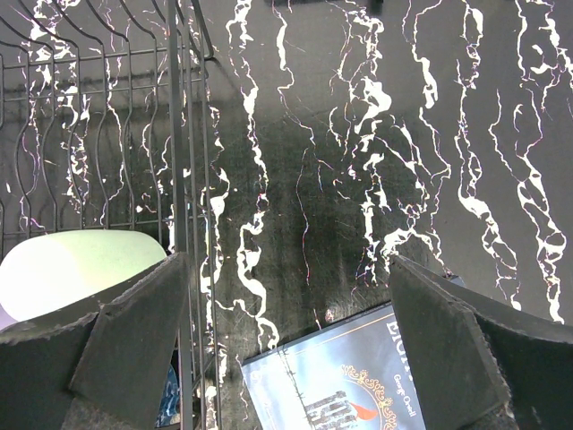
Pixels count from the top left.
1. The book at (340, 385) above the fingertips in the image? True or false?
false
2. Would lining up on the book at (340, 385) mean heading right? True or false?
true
